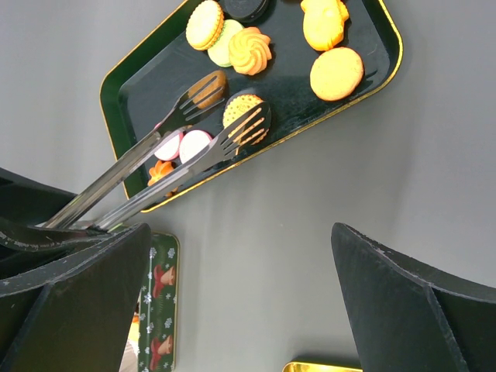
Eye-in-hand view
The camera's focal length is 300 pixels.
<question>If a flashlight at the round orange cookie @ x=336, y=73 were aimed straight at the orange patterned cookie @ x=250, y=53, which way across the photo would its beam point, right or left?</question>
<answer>left</answer>
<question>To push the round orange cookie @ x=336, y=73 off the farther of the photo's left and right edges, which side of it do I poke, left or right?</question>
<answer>right</answer>
